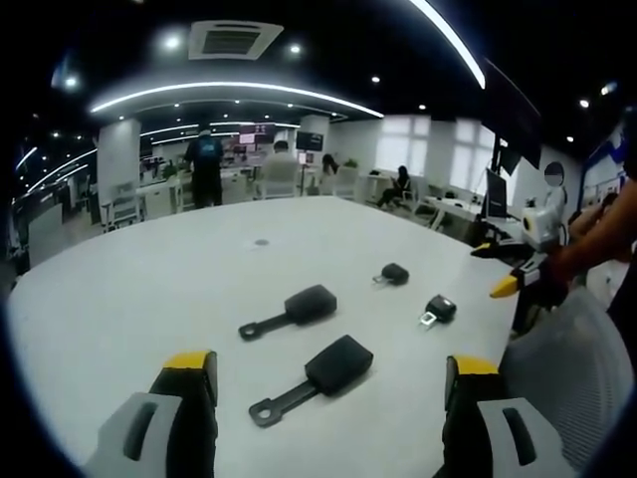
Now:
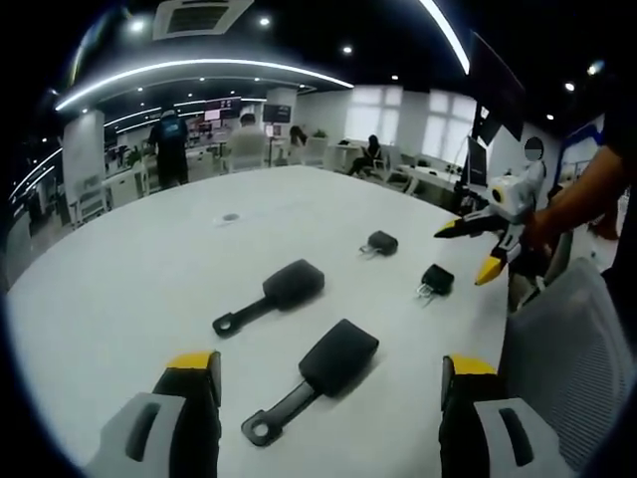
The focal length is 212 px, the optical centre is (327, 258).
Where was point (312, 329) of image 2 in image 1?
[321, 341]
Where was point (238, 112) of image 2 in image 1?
[272, 137]
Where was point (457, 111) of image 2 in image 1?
[483, 140]
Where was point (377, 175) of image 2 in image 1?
[406, 206]
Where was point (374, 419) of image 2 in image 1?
[362, 420]
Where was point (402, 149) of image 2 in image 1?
[430, 180]
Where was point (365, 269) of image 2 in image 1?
[376, 297]
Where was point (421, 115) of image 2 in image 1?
[448, 144]
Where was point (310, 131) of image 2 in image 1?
[341, 160]
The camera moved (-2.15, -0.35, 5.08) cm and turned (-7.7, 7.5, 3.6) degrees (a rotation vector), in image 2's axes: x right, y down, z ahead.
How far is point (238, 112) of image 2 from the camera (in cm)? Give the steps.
In image 1: (272, 137)
Lens distortion: too large to triangulate
Depth ≈ 272.2 cm
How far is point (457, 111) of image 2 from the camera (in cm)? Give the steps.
In image 1: (483, 140)
Lens distortion: too large to triangulate
Depth ≈ 336.9 cm
